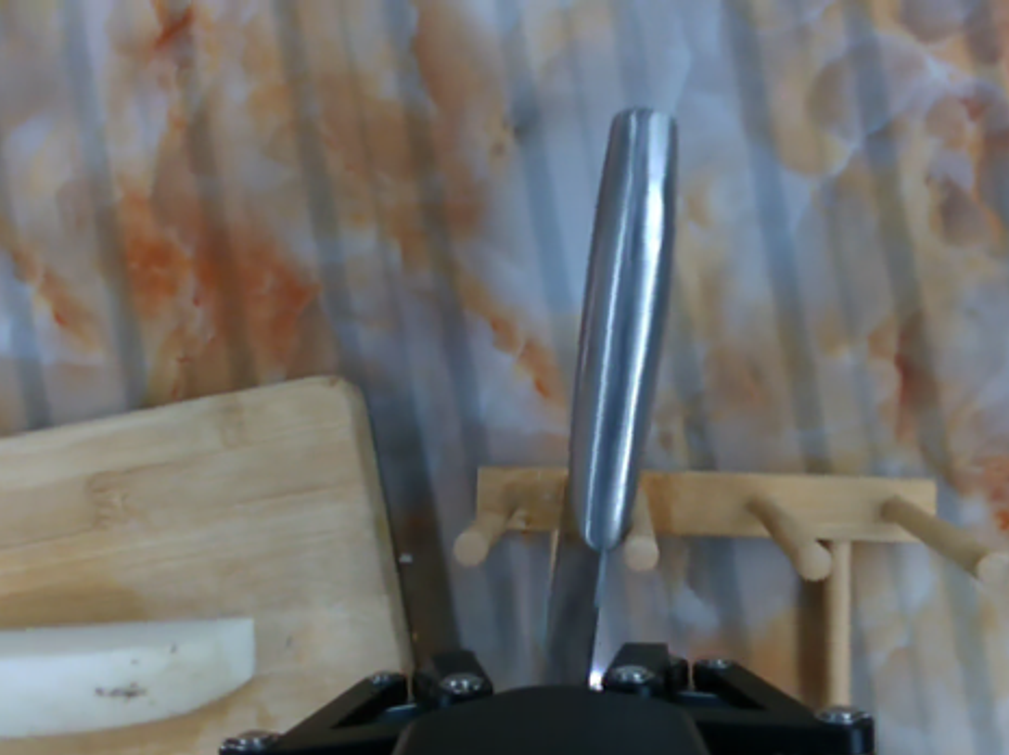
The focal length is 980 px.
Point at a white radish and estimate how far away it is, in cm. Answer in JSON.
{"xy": [66, 680], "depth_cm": 31.9}
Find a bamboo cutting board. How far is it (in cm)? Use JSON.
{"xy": [187, 510], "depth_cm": 34.9}
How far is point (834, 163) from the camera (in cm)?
34.6
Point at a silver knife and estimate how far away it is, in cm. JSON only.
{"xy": [630, 241], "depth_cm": 25.8}
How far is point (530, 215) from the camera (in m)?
0.355
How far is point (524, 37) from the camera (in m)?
0.353
